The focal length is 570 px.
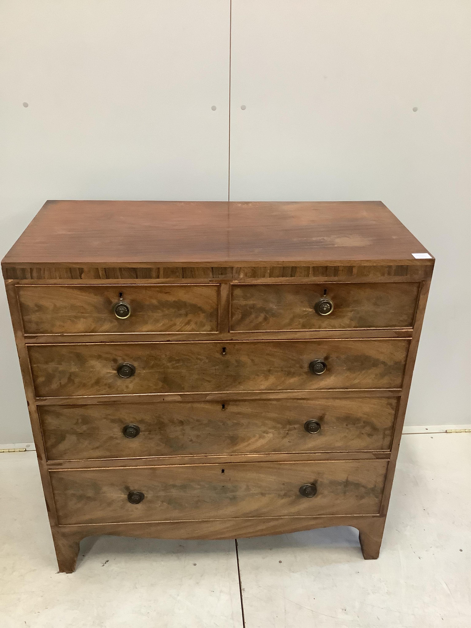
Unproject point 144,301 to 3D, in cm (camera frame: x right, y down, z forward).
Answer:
(-23, -3, 145)

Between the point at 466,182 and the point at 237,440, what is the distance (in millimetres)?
1233

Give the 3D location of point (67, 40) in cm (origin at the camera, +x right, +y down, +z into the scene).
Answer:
(-51, -83, 172)

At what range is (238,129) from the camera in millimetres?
1869

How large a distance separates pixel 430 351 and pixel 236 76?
132cm

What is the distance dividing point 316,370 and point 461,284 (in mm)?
947

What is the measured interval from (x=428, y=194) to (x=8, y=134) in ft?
4.75

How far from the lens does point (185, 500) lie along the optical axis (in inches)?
69.4

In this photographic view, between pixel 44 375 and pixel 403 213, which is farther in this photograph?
pixel 403 213

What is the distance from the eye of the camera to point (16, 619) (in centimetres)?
171

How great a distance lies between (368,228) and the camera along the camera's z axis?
5.41 ft

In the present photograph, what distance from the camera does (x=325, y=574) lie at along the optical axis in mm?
1873

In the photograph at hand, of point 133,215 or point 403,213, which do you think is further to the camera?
point 403,213

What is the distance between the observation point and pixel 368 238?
158 centimetres

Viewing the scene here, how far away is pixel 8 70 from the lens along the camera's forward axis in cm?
175

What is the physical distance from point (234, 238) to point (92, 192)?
25.7 inches

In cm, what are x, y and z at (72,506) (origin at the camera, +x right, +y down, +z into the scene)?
(-50, 59, 174)

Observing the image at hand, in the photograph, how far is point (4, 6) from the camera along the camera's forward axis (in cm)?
167

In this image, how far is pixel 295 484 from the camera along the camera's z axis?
1.77 m

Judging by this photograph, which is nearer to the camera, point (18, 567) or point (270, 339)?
point (270, 339)

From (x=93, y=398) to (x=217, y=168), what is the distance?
0.87 meters
